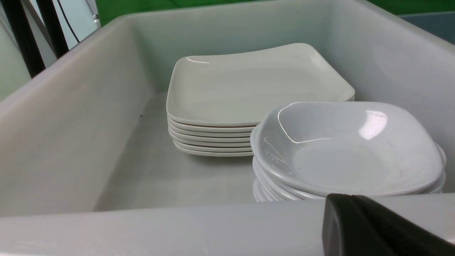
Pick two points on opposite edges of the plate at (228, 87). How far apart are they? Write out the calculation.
Real size ~ 23.5 cm
Edges: (167, 97), (340, 76)
Size in the image = sqrt((340 - 167)**2 + (97 - 76)**2) = 174 px
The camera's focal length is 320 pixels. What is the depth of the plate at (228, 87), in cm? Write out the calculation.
Distance = focal length * real size / size in the image = 320 * 23.5 / 174 = 43.2 cm
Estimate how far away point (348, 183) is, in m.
0.230
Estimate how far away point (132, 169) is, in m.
0.408
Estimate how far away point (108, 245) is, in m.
0.127
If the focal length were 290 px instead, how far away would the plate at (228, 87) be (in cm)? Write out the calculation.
Distance = focal length * real size / size in the image = 290 * 23.5 / 174 = 39.2 cm
